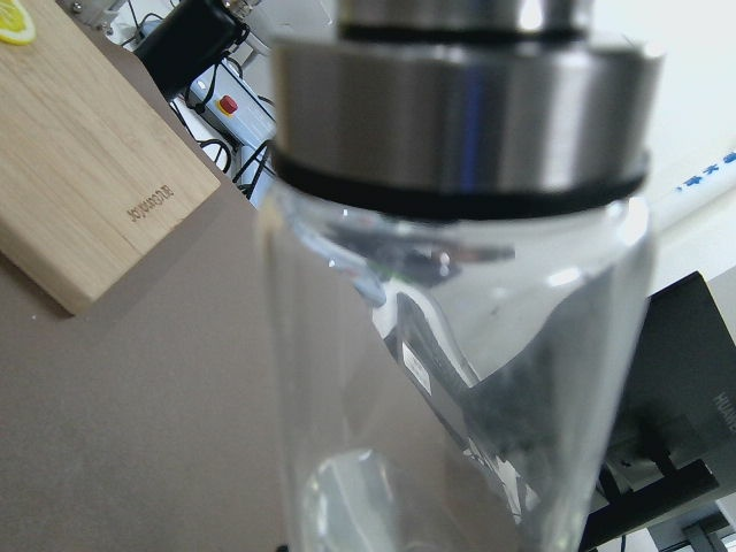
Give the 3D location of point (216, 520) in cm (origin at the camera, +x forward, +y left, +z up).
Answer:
(29.3, 8.4, -13.6)

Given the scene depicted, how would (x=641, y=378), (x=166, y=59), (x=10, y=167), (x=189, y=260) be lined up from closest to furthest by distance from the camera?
(x=10, y=167)
(x=189, y=260)
(x=166, y=59)
(x=641, y=378)

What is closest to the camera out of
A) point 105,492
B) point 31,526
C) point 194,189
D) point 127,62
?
point 31,526

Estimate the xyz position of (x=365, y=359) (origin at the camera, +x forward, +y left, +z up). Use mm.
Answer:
(267, 2, -43)

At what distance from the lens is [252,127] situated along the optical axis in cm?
92.9

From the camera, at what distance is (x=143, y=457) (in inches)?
10.92

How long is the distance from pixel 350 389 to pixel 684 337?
0.548 m

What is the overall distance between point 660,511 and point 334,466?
0.666 m

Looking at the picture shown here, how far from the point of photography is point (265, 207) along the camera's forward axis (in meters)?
0.467

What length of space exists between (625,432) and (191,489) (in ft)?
2.103

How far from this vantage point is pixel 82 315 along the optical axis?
0.975ft

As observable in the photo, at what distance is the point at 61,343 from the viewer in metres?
0.276

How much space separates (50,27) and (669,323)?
690 mm

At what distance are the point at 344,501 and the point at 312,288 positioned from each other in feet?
0.449

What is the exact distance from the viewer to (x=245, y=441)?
1.145ft

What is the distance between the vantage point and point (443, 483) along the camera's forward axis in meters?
0.245

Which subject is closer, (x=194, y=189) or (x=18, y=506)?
(x=18, y=506)

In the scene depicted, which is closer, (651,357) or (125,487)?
(125,487)

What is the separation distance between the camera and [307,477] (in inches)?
9.25

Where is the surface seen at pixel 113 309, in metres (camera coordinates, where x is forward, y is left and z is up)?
(0.320, 0.154, -0.021)

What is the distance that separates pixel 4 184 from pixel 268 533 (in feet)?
0.811

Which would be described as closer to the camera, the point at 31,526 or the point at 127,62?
the point at 31,526

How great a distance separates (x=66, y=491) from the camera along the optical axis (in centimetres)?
23.4
